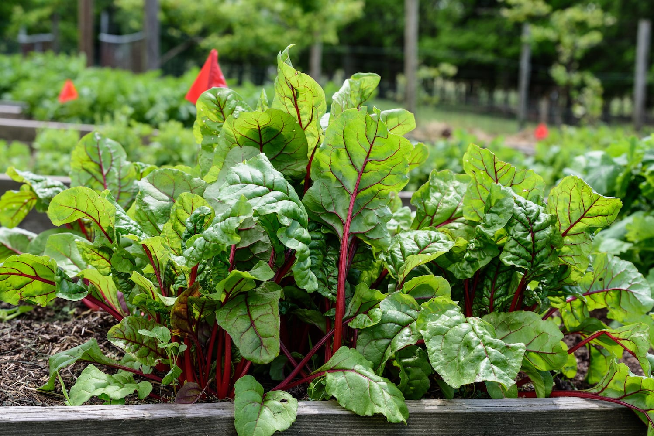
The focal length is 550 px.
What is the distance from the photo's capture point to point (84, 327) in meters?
1.80

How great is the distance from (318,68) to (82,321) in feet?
36.7

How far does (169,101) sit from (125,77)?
296cm

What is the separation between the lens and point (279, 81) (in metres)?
1.35

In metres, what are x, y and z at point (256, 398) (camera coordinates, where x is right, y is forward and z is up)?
(-0.16, 1.22, -0.40)

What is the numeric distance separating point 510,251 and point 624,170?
1.44 metres

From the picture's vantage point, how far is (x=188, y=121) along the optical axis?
247 inches

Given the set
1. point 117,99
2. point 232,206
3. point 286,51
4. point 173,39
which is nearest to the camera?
point 232,206

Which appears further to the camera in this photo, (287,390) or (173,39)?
(173,39)

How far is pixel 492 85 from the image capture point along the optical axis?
2600 centimetres

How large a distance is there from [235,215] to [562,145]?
5553 mm

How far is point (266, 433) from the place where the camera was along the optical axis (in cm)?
114

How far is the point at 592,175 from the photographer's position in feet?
8.20

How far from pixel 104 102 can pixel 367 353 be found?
243 inches

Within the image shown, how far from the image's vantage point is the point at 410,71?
834 cm

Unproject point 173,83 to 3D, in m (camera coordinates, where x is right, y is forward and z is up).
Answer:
(-2.28, 8.09, 2.00)

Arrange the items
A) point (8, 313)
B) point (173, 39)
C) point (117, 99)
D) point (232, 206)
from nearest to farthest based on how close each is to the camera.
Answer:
point (232, 206) < point (8, 313) < point (117, 99) < point (173, 39)

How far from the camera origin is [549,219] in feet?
4.52

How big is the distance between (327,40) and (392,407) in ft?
44.6

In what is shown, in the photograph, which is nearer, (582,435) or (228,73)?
(582,435)

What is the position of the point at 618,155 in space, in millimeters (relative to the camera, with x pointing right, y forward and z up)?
(1500, 2803, 320)

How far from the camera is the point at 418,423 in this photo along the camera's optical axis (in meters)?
1.28

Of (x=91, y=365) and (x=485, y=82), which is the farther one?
(x=485, y=82)
